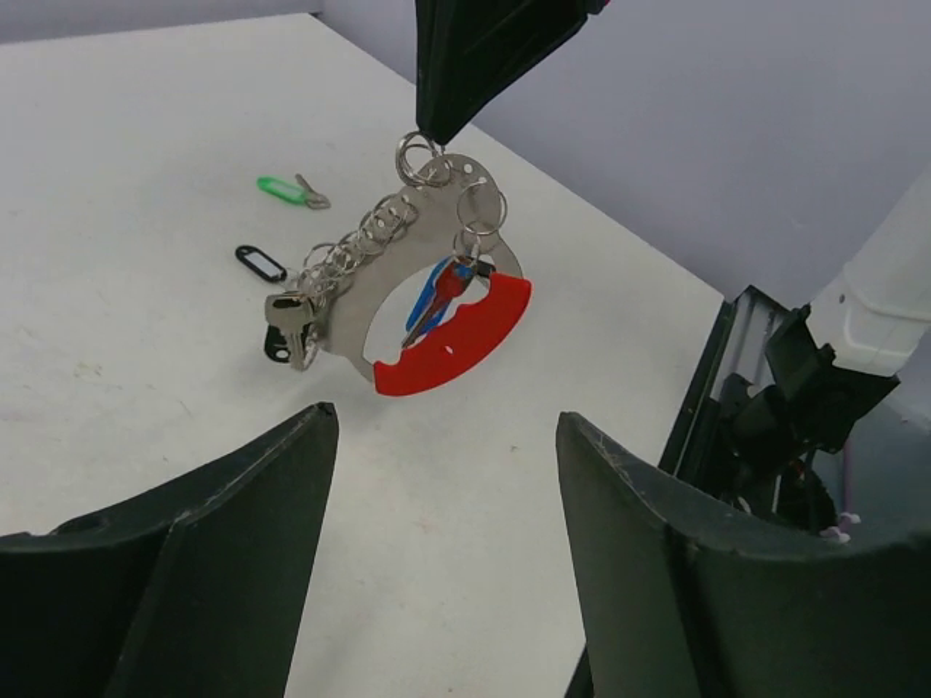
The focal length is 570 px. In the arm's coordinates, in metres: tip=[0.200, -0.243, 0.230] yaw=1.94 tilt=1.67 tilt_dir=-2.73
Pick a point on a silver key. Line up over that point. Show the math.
Silver key: at (288, 311)
Where the gripper would land: (300, 664)
Offset right in the image ≈ -0.054 m
Offset up in the image ≈ 0.135 m
Image right, in the arm's axes = (cos(yaw), sin(yaw)) = (cos(1.94), sin(1.94)) = (-0.361, 0.933)
Image up, in the arm's axes = (-sin(yaw), cos(yaw)) = (-0.933, -0.361)
Move = offset right · image right + offset up · image up = -0.054 · (-0.361, 0.933) + 0.135 · (-0.933, -0.361) = (-0.106, -0.099) m
Target = tip + move = (0.200, -0.243) + (-0.106, -0.099) = (0.094, -0.342) m
Length of the move = √((-0.106)² + (-0.099)²) = 0.145 m
Lined up before the move (within 0.02 m)? 0.145 ≥ 0.02, so no
